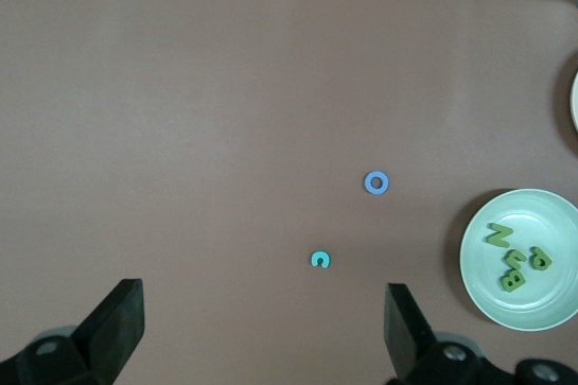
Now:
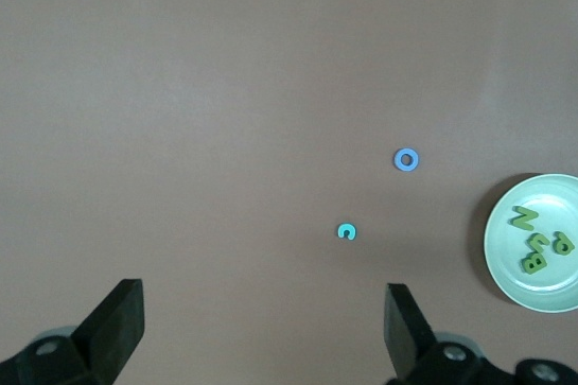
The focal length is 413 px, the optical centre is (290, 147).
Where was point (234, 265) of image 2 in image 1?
[207, 300]
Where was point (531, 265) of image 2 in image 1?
[510, 283]
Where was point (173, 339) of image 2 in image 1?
[147, 382]
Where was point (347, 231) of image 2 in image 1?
[321, 259]
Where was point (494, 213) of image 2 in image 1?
[469, 232]
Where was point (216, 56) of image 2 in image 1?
[179, 89]
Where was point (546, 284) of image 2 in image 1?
[526, 302]
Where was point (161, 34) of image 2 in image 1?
[123, 69]
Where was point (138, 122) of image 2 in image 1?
[102, 159]
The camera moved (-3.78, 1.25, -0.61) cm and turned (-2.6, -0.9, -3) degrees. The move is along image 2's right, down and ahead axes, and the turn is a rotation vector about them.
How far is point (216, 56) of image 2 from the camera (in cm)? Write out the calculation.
Match in image 1: (179, 89)
Lens distortion: small
With the camera's turn undone = (179, 89) rotated by (2.6, 0.9, 3) degrees = (189, 64)
Shift in x = 189 - 216 = -27 px
Pixels from centre = 189 - 290 = -101 px
Depth = (focal length * move right - pixels from centre * move ahead) / shift = (413 * (-3.78) - (-101) * (-0.61)) / (-27) = (-1561.14 - 61.61) / (-27) = -1622.75 / (-27) = 60.1 cm
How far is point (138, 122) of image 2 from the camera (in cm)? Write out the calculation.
Match in image 1: (102, 159)
Lens distortion: small
With the camera's turn undone = (102, 159) rotated by (2.6, 0.9, 3) degrees = (110, 131)
Shift in x = 110 - 138 = -28 px
Pixels from centre = 110 - 290 = -180 px
Depth = (focal length * move right - pixels from centre * move ahead) / shift = (413 * (-3.78) - (-180) * (-0.61)) / (-28) = (-1561.14 - 109.8) / (-28) = -1670.94 / (-28) = 59.7 cm
